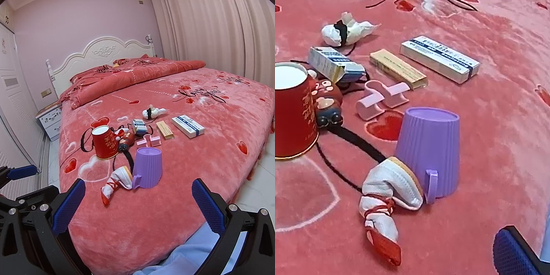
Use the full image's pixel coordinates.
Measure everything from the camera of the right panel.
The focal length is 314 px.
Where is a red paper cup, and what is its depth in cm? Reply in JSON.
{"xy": [284, 116], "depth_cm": 28.2}
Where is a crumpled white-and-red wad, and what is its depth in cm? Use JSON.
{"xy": [387, 207], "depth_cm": 25.7}
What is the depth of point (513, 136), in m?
0.375
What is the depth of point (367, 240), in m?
0.254
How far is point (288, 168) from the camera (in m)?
0.301
